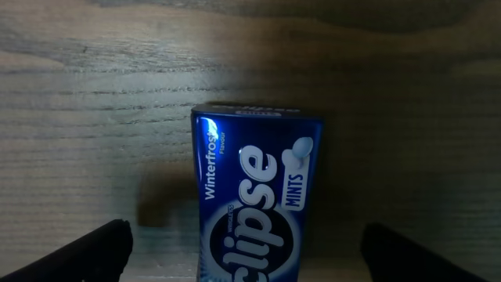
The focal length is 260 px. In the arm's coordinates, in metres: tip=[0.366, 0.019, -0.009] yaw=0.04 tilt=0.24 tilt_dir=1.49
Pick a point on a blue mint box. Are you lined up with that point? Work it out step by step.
Blue mint box: at (256, 142)
Where the gripper would land: (249, 222)
Offset right in the image ≈ 0.001 m
Offset up in the image ≈ 0.037 m
Image right, in the arm's axes = (cos(yaw), sin(yaw)) = (cos(0.04), sin(0.04)) = (0.999, 0.040)
Image up, in the arm's axes = (-sin(yaw), cos(yaw)) = (-0.040, 0.999)
Move = offset right × image right + offset up × image up = 0.001 × (0.999, 0.040) + 0.037 × (-0.040, 0.999) = (0.000, 0.037) m
Goal = tip + move = (0.366, 0.019) + (0.000, 0.037) = (0.366, 0.056) m
Distance to move = √(0.000² + 0.037²) = 0.037 m
Lined up (within 0.02 m)? 0.037 ≥ 0.02, so no
